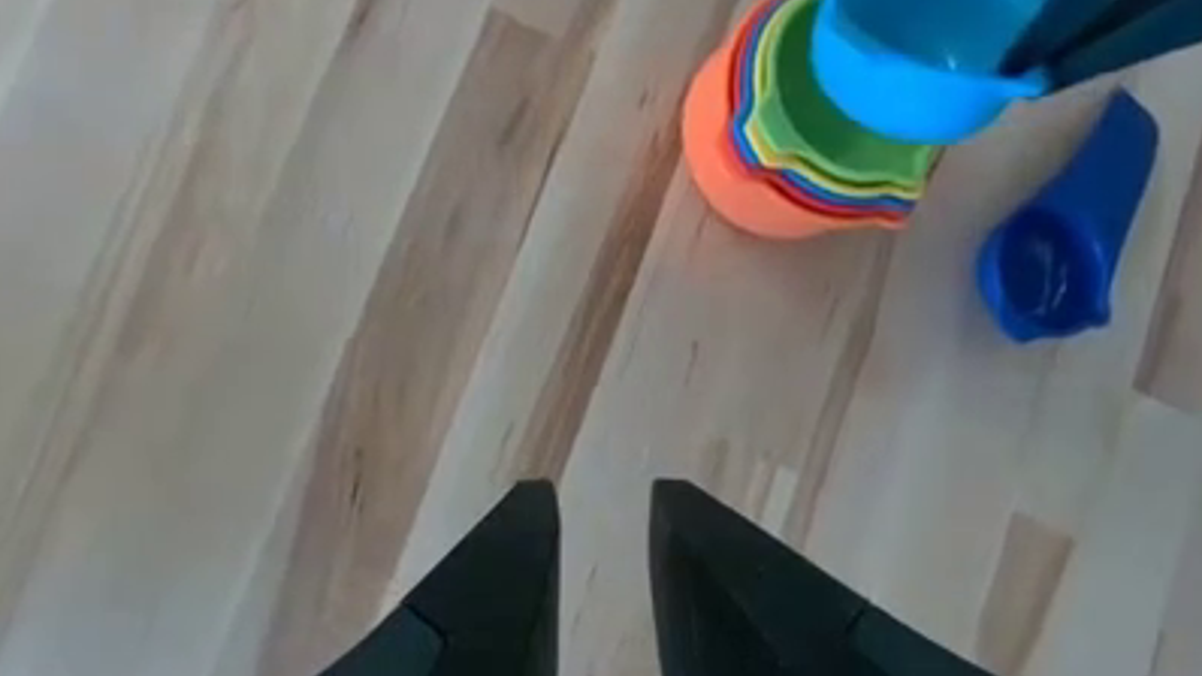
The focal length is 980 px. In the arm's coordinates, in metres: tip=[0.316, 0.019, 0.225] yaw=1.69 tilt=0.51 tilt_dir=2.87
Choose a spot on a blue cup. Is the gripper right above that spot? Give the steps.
Blue cup: at (928, 7)
Going straight down, the gripper lands at: (413, 498)
Gap right in the picture ≈ 0.133 m
Gap up in the picture ≈ 0.137 m
Picture right, in the arm's axes = (cos(yaw), sin(yaw)) = (cos(1.69), sin(1.69)) = (-0.119, 0.993)
Picture up, in the arm's axes = (-sin(yaw), cos(yaw)) = (-0.993, -0.119)
Move = gap right × picture right + gap up × picture up = 0.133 × (-0.119, 0.993) + 0.137 × (-0.993, -0.119) = (-0.152, 0.116) m
Target = tip + move = (0.316, 0.019) + (-0.152, 0.116) = (0.164, 0.135) m
Length of the move = √((-0.152)² + 0.116²) = 0.191 m
Lined up (within 0.02 m)? 0.191 ≥ 0.02, so no
